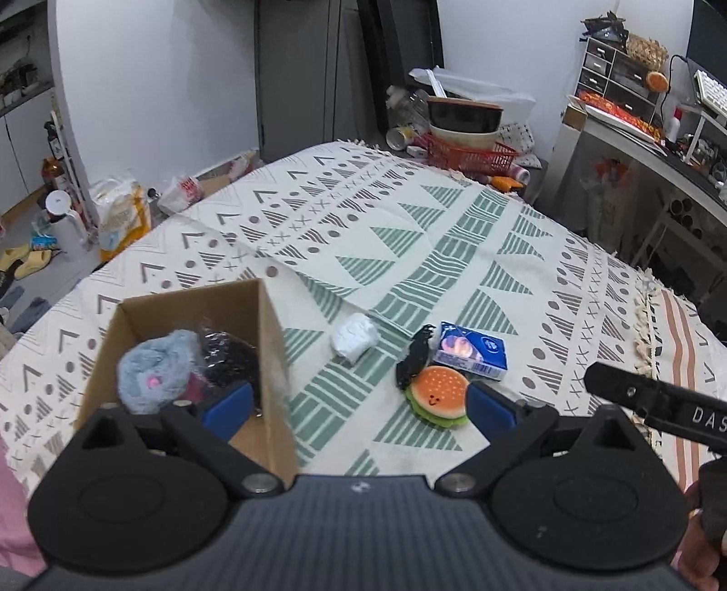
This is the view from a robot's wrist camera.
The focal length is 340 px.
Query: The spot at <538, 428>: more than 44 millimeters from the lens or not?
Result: yes
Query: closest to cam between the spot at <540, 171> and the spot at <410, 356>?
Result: the spot at <410, 356>
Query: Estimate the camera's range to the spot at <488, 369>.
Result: 300 millimeters
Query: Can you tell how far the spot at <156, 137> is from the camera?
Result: 1117 millimeters
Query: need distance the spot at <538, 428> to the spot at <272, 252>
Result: 434 millimeters
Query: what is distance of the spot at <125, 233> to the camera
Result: 1043 millimeters
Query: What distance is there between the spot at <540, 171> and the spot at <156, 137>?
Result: 1441 millimeters
